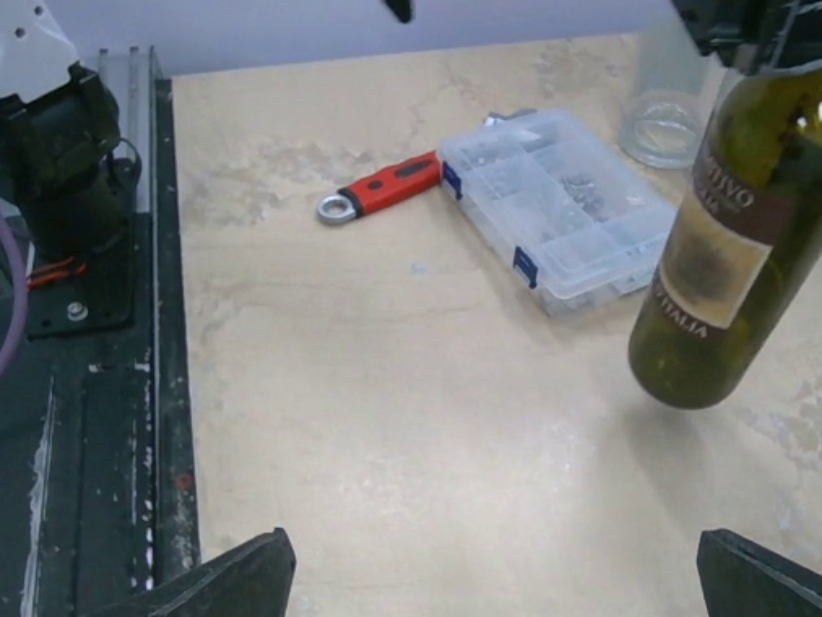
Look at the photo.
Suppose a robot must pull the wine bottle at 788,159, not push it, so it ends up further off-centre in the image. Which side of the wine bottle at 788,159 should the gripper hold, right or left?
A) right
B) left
A
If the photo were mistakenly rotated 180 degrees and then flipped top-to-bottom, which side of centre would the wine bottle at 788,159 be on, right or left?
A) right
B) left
B
